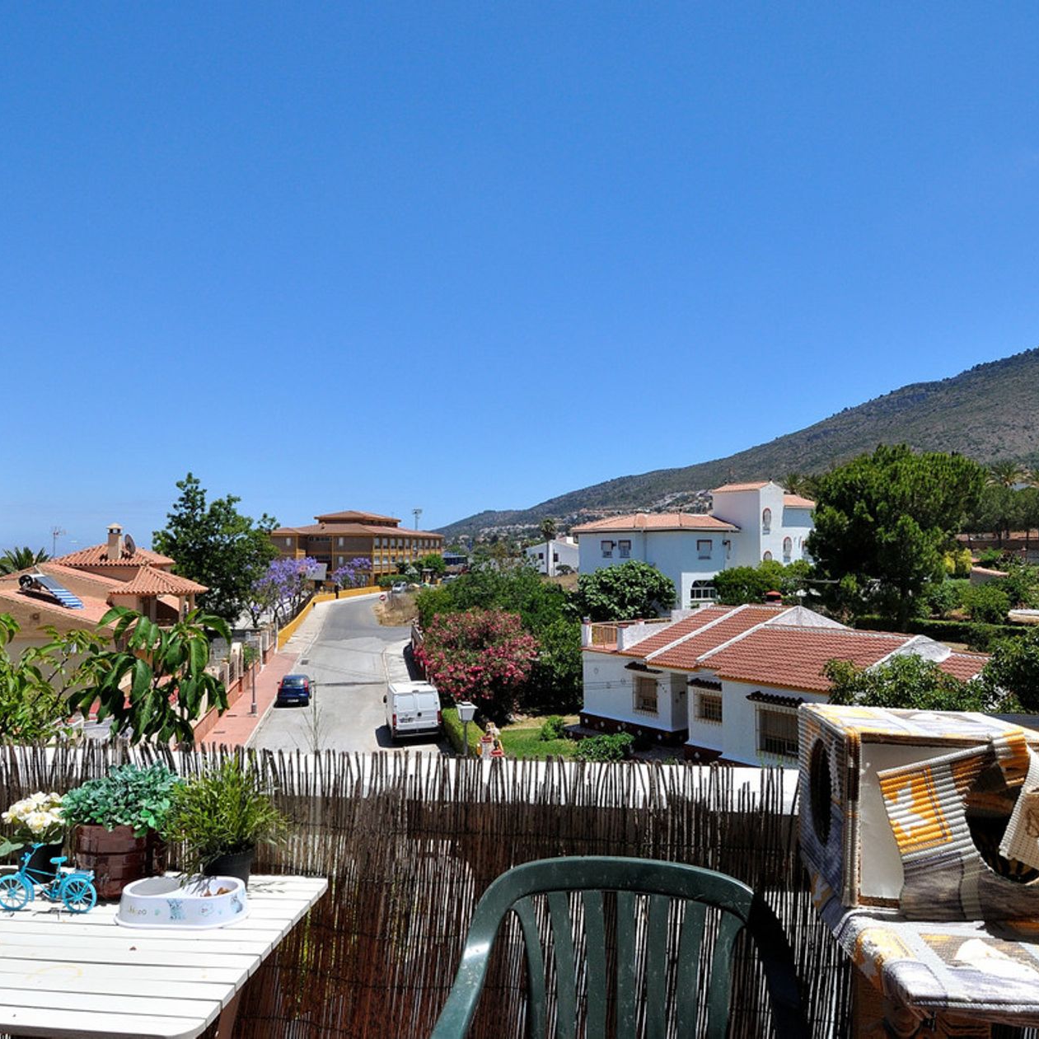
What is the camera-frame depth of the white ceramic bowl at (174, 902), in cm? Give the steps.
Edges: (119, 902), (247, 904)
True span parallel to the image plane ≈ 35.5 cm
Span in pixels = √((247 - 119)² + (904 - 902)²) = 128 px
Focal length ≈ 850 px
Distance = focal length · true span / span in pixels = 850 · 35.5 / 128 = 235.7 cm
